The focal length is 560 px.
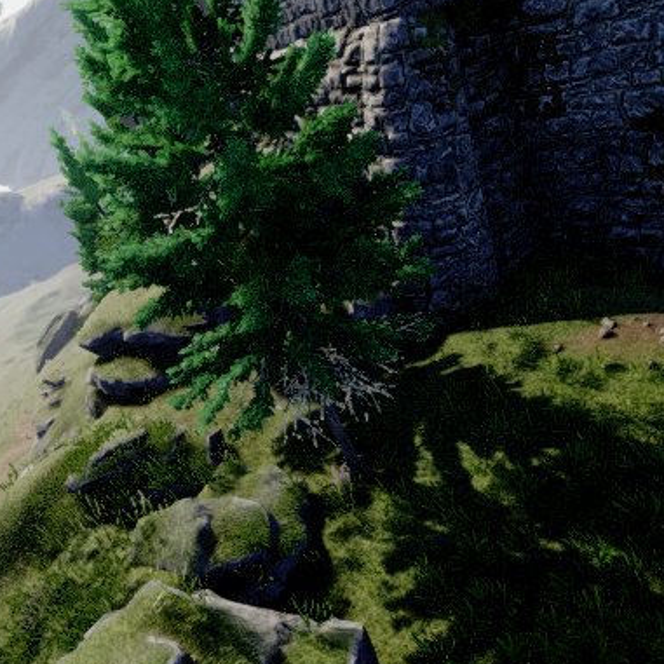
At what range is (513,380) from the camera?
42.9 ft

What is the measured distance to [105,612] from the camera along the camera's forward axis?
10.4 m

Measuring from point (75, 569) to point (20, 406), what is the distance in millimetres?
55253

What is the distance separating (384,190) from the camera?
10.0 m

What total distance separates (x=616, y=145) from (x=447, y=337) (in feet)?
22.8

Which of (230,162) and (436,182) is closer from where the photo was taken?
(230,162)

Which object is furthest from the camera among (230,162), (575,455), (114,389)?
(114,389)

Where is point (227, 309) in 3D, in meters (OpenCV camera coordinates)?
(-3.52, -0.72, 18.25)

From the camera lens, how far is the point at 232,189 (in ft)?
25.4

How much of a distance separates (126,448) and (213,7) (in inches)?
445

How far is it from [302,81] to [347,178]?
4.93 ft

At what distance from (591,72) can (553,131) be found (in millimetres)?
1941

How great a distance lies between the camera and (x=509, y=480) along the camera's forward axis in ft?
35.6

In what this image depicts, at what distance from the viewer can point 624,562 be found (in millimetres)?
8771

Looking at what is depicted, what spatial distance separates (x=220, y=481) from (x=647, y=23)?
14886 mm

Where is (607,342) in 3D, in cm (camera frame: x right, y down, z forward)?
(602, 26, 1288)

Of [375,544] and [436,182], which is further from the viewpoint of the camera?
[436,182]

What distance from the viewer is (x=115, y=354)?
22.6 metres

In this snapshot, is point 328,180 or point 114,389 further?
point 114,389

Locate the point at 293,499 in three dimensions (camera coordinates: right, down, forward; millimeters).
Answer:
(-914, 3821, 12494)

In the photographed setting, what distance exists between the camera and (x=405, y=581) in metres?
10.2

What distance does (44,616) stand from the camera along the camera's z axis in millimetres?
11957

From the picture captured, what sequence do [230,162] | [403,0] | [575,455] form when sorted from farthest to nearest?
[403,0], [575,455], [230,162]
